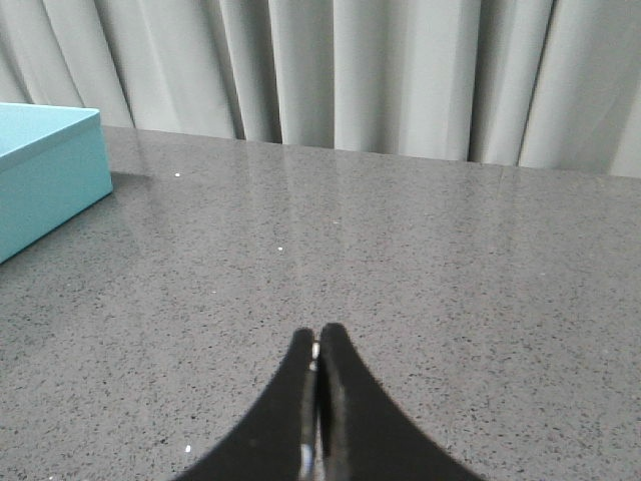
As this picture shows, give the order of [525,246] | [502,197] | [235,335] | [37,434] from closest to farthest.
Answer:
[37,434] → [235,335] → [525,246] → [502,197]

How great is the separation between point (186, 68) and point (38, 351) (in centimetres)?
48.3

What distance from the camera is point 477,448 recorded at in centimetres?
29.3

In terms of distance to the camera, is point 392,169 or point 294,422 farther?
point 392,169

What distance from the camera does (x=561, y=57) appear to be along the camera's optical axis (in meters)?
0.55

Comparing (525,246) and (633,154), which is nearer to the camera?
(525,246)

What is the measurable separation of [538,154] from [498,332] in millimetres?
320

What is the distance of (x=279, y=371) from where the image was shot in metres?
0.09

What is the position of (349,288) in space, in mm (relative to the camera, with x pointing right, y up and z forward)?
(28, -51, 429)

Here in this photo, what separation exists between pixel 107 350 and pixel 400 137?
466mm

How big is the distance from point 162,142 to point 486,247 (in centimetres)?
51.0

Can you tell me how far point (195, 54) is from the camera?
2.361 ft

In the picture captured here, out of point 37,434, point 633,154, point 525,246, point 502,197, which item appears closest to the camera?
point 37,434

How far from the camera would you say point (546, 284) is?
42.0cm

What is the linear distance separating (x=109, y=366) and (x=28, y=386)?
5.5 centimetres

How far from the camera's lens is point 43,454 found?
305mm

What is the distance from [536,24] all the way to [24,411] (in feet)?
1.95

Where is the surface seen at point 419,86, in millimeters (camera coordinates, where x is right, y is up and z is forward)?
(129, 180, 626)

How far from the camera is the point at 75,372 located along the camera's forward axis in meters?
0.36

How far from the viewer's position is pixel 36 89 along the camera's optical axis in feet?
2.86

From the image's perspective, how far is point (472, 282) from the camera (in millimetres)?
426

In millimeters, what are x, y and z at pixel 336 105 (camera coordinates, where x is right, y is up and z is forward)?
(26, 171, 684)

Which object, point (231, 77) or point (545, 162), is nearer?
point (545, 162)
